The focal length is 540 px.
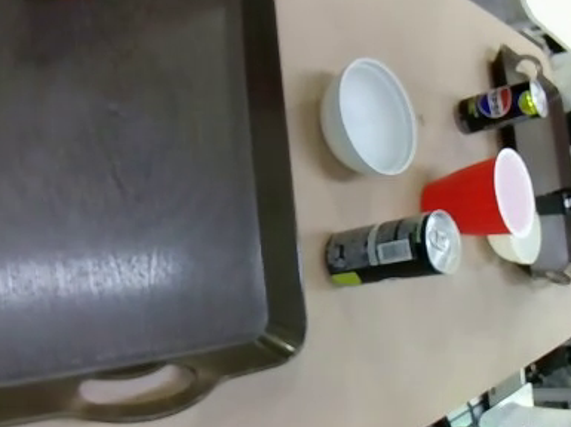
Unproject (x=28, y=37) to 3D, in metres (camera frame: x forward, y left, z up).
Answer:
(0.321, 0.173, 0.119)

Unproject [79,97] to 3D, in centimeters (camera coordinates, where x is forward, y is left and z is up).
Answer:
(34.6, 14.2, 8.0)

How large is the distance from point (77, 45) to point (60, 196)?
10.8cm

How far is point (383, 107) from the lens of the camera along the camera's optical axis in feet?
1.774

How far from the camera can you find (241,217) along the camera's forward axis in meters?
0.433

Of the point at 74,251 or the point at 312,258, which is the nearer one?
the point at 74,251

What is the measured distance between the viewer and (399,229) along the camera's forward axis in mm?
425

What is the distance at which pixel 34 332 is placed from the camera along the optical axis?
30.5cm

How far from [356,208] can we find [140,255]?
0.800 feet

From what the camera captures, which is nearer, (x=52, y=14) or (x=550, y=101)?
(x=52, y=14)

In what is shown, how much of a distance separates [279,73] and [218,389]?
0.259 metres

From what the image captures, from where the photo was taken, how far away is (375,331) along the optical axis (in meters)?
0.534

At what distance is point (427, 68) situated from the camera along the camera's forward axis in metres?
0.677

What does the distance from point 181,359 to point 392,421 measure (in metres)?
0.270

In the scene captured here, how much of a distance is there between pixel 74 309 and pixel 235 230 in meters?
0.147

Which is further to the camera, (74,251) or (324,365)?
(324,365)

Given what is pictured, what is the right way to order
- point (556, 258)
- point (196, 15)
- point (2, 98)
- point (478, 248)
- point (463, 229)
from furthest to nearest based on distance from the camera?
point (556, 258)
point (478, 248)
point (463, 229)
point (196, 15)
point (2, 98)

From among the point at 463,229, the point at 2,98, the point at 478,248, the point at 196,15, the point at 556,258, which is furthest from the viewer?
the point at 556,258

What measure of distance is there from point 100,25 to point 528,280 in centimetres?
74.7

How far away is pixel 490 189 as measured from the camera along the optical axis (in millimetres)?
521

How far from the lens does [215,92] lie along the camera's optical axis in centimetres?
43.0

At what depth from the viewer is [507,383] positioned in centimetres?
102.6

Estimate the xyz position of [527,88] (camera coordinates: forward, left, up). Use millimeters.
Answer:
(604, -293, 159)
